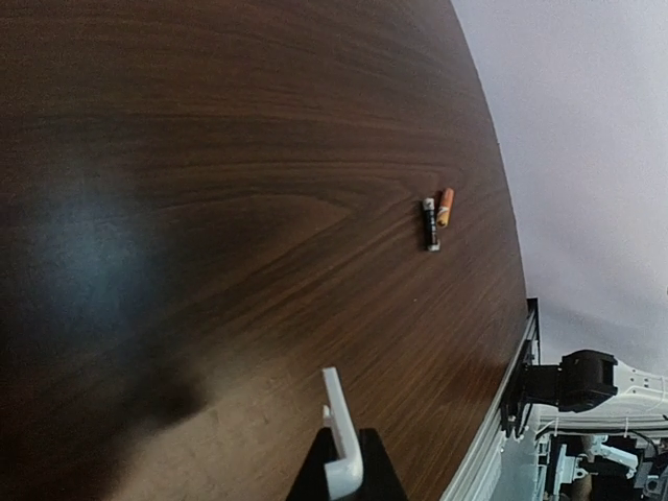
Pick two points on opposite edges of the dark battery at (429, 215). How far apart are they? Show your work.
True size ≈ 4.3 cm
Edge pixels: (427, 197), (433, 250)
Apparent size = sqrt((433 - 427)^2 + (250 - 197)^2) = 53 px
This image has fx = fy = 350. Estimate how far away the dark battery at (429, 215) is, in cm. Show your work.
Depth = focal length * true size / apparent size = 350 * 4.3 / 53 = 28.4 cm
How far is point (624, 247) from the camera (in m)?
0.512
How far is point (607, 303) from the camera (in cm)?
55.2
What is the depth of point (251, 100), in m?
0.153
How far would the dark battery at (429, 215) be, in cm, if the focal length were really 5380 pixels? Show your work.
Depth = focal length * true size / apparent size = 5380 * 4.3 / 53 = 436.5 cm
